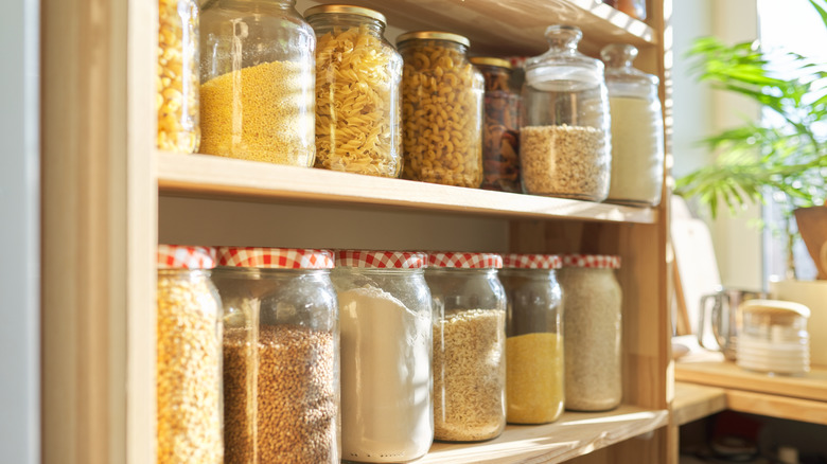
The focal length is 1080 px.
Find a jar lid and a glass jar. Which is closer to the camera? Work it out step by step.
Jar lid: pixel (276, 257), depth ≈ 86.6 cm
Glass jar: pixel (468, 345), depth ≈ 103.4 cm
Depths: 86.6 < 103.4
Closer: jar lid
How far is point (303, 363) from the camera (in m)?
0.870
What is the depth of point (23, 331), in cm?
71.9
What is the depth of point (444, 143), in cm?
102.1
